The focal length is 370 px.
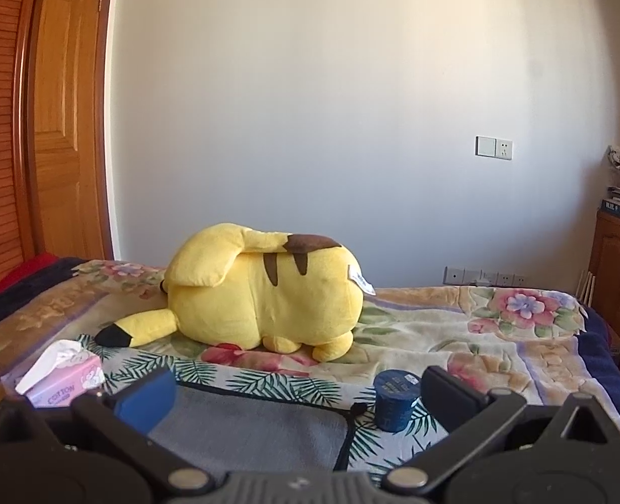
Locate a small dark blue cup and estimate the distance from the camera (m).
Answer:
[394,401], 0.428 m

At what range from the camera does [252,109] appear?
5.246 ft

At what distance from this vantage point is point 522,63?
1.298 meters

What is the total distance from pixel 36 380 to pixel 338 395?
448mm

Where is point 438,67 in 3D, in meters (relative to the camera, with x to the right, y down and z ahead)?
(0.548, -0.798, 1.396)

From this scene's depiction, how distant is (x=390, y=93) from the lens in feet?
4.815

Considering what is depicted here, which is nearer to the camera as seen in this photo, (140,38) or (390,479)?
(390,479)

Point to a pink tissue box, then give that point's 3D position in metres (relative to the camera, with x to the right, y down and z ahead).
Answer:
[62, 379], at (-0.358, 0.177, 0.427)

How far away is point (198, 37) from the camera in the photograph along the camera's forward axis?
1544 mm

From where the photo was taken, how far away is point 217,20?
1.506 meters

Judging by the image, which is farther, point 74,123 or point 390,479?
point 74,123

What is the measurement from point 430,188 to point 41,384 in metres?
1.523

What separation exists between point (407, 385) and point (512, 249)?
134.5 cm

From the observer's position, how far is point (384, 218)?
5.303ft

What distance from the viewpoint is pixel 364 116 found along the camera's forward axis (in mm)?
1518

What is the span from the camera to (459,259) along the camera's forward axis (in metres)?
1.589

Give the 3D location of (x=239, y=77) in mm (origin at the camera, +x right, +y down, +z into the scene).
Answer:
(-318, -811, 1567)

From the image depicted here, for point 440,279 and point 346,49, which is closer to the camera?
point 346,49

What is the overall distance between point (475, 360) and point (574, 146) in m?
1.323
